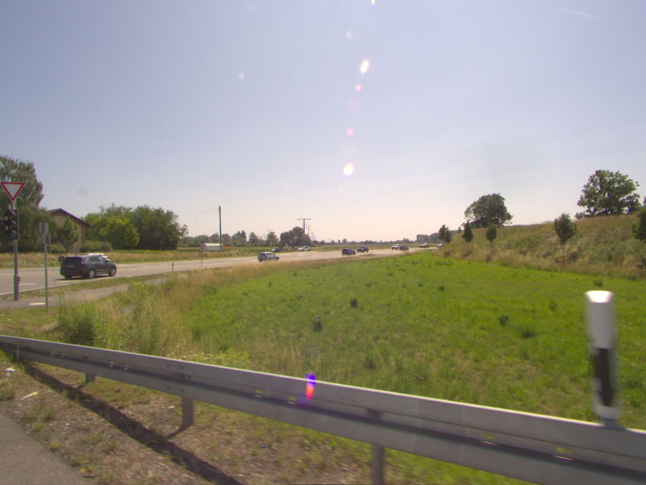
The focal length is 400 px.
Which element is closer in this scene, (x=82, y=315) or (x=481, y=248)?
(x=82, y=315)

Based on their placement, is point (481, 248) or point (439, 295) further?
point (481, 248)

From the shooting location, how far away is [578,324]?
16.5m

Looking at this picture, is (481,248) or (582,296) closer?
(582,296)

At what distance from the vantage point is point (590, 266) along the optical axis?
38.5 meters

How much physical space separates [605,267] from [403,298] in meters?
25.7

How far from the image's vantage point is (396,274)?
136ft

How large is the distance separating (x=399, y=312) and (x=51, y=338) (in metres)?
14.4

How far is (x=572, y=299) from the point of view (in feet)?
75.4

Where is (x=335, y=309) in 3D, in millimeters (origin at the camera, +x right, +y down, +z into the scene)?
(662, 3340, 20364)

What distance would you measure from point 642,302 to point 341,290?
57.5ft

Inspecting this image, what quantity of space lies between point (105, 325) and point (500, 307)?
18.3 meters

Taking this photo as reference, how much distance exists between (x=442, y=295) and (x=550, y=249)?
109ft

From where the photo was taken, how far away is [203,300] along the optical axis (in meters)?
23.4

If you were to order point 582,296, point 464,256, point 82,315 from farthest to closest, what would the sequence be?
point 464,256 > point 582,296 > point 82,315

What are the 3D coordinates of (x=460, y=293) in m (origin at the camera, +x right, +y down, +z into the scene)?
(9.00, 3.18, 25.71)

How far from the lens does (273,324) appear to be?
54.6 feet

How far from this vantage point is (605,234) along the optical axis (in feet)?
144

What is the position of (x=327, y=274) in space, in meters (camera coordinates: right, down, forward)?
(0.51, 3.26, 42.17)

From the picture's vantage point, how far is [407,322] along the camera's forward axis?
56.1 feet

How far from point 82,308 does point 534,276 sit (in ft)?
129

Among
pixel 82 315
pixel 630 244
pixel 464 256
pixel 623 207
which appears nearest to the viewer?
pixel 82 315

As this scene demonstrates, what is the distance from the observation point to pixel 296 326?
53.1ft
